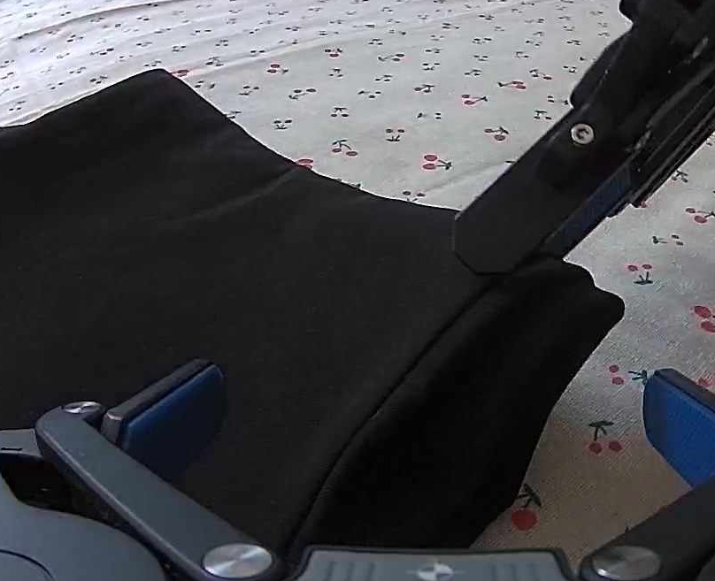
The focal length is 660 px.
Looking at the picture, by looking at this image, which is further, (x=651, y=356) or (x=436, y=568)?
(x=651, y=356)

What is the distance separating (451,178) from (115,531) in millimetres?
255

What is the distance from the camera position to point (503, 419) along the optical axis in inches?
6.63

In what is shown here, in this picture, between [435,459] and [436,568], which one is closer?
[436,568]

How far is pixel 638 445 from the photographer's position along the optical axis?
17.6 centimetres

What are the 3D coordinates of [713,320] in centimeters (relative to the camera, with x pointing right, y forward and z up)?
(12.8, 21.4, -1.3)

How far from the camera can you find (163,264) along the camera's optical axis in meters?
0.234

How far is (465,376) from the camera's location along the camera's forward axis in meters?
0.171

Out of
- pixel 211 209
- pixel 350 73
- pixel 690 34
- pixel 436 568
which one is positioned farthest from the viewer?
pixel 350 73

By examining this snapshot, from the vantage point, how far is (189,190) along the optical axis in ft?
0.884

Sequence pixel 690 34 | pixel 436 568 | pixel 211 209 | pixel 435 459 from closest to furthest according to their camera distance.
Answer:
pixel 436 568, pixel 690 34, pixel 435 459, pixel 211 209

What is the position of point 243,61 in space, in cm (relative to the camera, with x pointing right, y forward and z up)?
(-7.9, 42.0, 15.1)

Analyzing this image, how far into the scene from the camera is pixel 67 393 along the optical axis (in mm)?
180

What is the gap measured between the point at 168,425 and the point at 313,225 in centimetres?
13.7

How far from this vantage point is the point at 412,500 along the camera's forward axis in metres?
0.155

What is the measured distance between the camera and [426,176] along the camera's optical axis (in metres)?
0.300

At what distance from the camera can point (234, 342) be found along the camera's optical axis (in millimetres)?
203

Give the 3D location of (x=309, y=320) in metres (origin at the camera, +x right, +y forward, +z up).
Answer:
(-0.015, 0.206, -0.009)

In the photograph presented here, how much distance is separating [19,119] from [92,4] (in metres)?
0.266

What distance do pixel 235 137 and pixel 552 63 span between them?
0.236 m

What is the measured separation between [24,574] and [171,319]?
0.517 ft

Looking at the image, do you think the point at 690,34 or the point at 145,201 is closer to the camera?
the point at 690,34

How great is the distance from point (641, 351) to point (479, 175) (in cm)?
12.7
